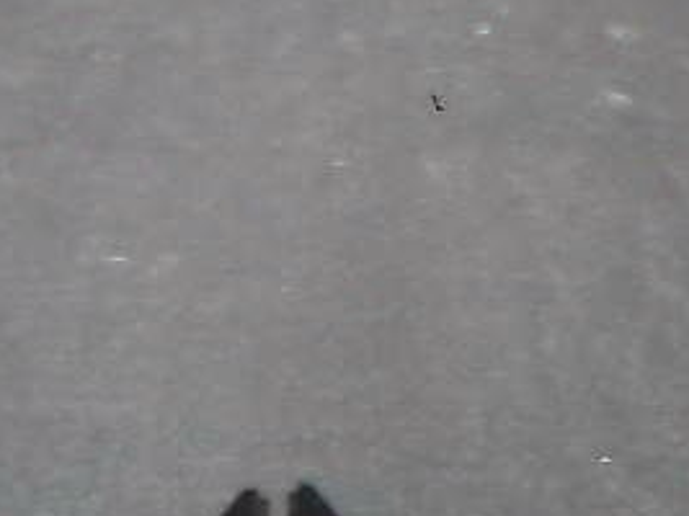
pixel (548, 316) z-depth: 0.365 m
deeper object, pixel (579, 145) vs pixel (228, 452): Pixel (579, 145)
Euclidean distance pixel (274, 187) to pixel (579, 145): 0.124 m
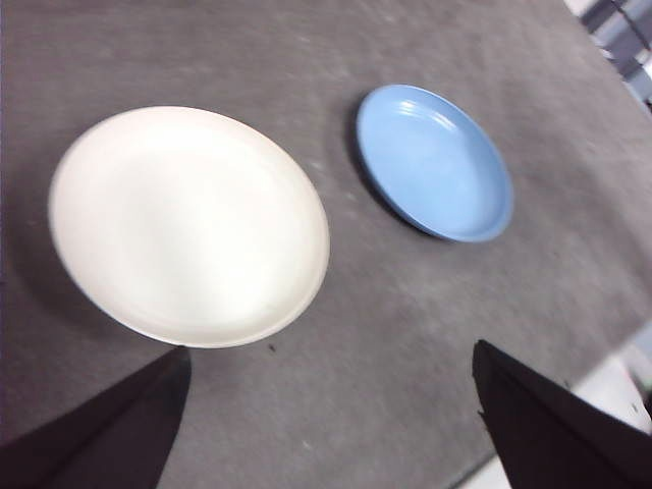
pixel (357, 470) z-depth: 0.345 m
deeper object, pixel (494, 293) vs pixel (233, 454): Pixel (494, 293)
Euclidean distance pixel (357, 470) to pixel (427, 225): 0.234 m
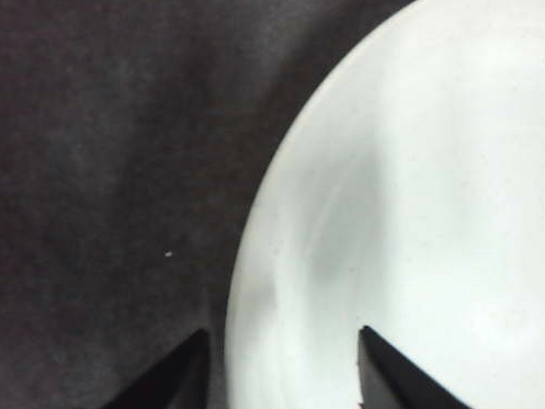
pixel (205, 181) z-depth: 0.143 m
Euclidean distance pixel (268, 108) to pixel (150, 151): 0.036 m
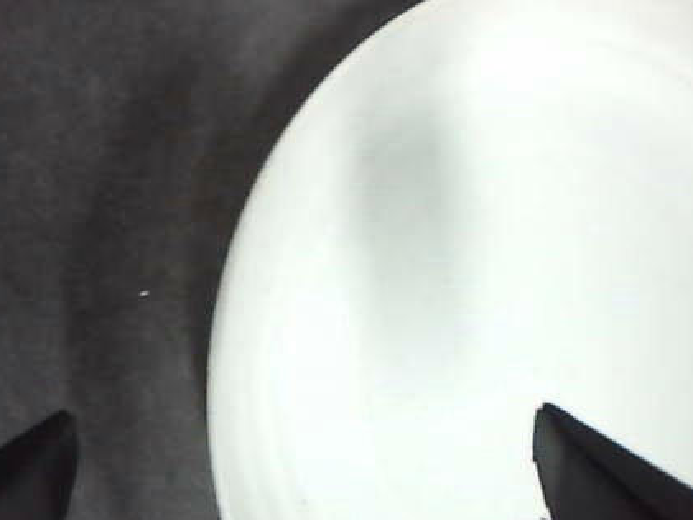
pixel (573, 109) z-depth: 0.215 m
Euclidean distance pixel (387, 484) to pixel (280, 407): 0.037 m
